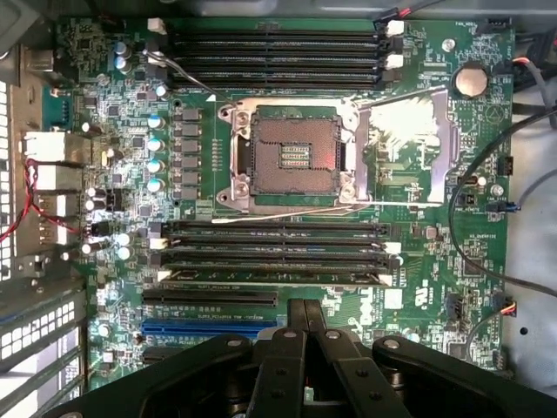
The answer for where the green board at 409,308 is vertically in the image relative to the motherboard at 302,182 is down.
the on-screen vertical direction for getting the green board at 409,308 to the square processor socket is up
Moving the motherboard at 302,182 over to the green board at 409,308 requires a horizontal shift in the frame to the right.
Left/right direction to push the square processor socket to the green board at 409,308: right.
